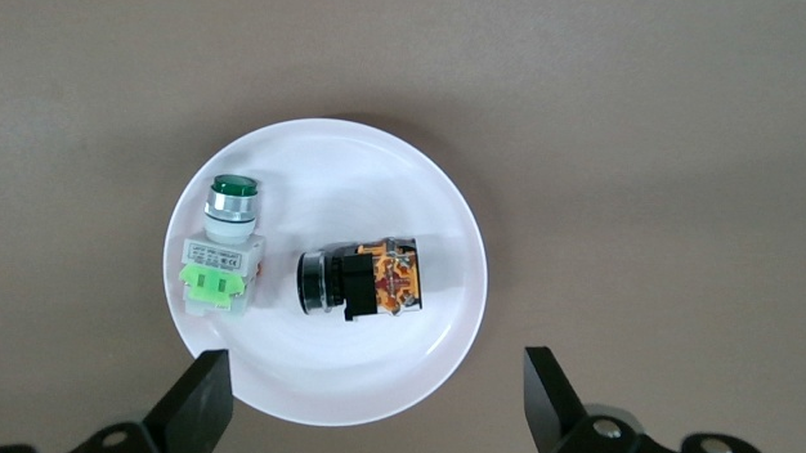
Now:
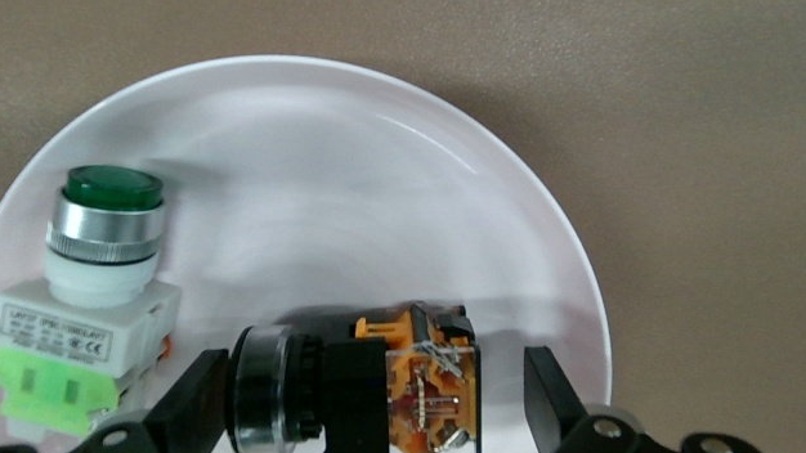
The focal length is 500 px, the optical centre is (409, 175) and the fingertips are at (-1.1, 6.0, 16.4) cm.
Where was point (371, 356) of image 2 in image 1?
[365, 261]
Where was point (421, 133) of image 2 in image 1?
[387, 151]
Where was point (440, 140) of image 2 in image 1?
[397, 154]
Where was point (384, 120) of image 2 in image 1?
[368, 145]
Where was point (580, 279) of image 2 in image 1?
[469, 224]
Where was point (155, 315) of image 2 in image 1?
[257, 248]
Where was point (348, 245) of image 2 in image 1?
[352, 208]
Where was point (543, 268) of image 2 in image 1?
[453, 219]
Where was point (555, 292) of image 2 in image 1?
[459, 232]
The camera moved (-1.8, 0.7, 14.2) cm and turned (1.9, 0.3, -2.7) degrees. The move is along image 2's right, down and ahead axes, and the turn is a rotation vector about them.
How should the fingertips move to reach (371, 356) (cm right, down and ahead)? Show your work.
Match in image 1: (365, 261)
Lens distortion: small
Without the rotation = (365, 261) rotated by (-1.9, -0.3, 2.7) degrees = (358, 276)
Disparity in y = 276 − 356 = -80 px
Pixels from centre = 276 − 175 = 101 px
Depth = (focal length × move down − pixels from centre × move ahead) ÷ disparity = (500 × 0.7 − 101 × 14.2) ÷ (-80) = (350 − 1434.2) ÷ (-80) = -1084.2 ÷ (-80) = 13.6 cm
Right of the camera = (x − centre x) × depth ÷ focal length = (371 − 409) × 13.6 ÷ 500 = -1.0 cm
Down from the camera = (y − centre y) × depth ÷ focal length = (356 − 175) × 13.6 ÷ 500 = 4.9 cm
From the fingertips = (right, down, depth) − fingertips = (-1.0, 4.9, 13.6) − (-1.1, 6.0, 16.4) = (0.1, -1.1, -2.8) cm
Between the fingers? maybe
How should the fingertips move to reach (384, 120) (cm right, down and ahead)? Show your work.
Match in image 1: (368, 145)
Lens distortion: small
Without the rotation = (368, 145) rotated by (-1.9, -0.3, 2.7) degrees = (366, 160)
Disparity in y = 160 − 120 = 40 px
Pixels from centre = 160 − 175 = -15 px
Depth = (focal length × move down − pixels from centre × move ahead) ÷ disparity = (500 × 0.7 − (-15) × 14.2) ÷ 40 = (350 − (-213)) ÷ 40 = 563 ÷ 40 = 14.1 cm
Right of the camera = (x − centre x) × depth ÷ focal length = (384 − 409) × 14.1 ÷ 500 = -0.7 cm
Down from the camera = (y − centre y) × depth ÷ focal length = (120 − 175) × 14.1 ÷ 500 = -1.6 cm
From the fingertips = (right, down, depth) − fingertips = (-0.7, -1.6, 14.1) − (-1.1, 6.0, 16.4) = (0.4, -7.6, -2.3) cm
Between the fingers? no
